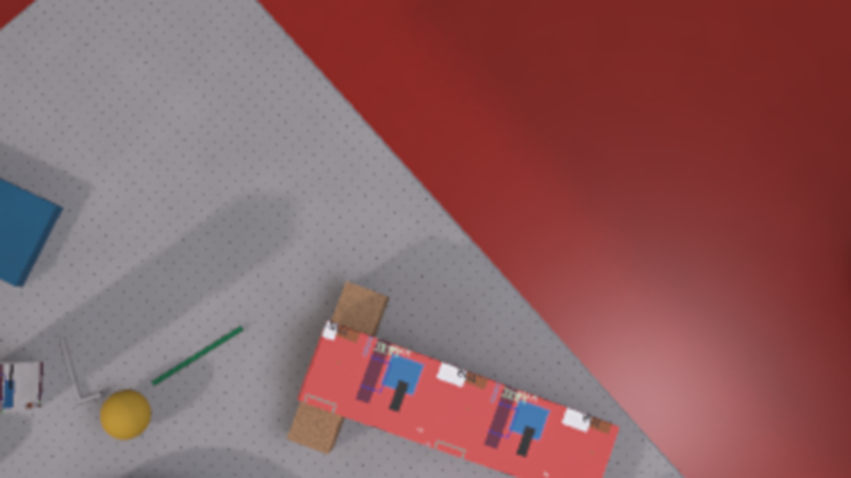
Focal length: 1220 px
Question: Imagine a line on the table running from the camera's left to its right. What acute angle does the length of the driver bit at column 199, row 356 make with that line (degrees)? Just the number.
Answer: 32

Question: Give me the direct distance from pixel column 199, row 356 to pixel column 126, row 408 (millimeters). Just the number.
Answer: 71

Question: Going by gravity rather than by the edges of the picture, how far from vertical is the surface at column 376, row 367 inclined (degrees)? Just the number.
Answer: 79

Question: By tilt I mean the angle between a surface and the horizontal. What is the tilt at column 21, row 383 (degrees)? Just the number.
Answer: 90

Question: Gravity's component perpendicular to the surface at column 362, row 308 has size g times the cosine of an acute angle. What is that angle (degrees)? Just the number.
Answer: 0

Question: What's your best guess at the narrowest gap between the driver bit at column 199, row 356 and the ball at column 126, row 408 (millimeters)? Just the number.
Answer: 12

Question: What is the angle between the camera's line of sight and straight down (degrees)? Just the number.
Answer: 5

